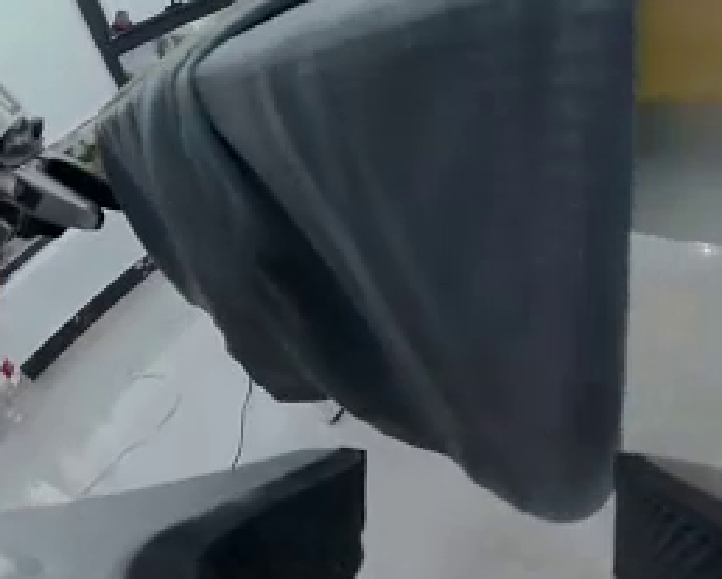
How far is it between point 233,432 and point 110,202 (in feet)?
2.701

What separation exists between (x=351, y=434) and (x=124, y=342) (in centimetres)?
127.5

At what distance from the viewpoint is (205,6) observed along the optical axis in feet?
7.257

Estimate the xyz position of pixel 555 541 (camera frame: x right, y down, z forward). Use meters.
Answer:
(0.298, 0.431, 0.602)

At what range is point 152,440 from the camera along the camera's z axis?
4.066ft

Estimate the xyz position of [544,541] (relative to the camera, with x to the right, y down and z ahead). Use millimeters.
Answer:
(281, 432, 610)

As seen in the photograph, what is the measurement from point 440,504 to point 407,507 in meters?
0.068

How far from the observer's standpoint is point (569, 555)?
1.888ft

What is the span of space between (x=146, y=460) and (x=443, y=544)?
90.0cm

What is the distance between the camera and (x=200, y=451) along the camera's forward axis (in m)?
1.127

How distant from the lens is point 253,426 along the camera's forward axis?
111.9 centimetres

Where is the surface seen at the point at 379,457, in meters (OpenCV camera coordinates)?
(0.028, 0.358, 0.888)

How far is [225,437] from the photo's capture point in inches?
44.42

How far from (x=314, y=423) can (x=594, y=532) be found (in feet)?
2.190

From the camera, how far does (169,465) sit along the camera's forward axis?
44.76 inches

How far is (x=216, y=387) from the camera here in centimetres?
129.8

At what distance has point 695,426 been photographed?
19.91 inches
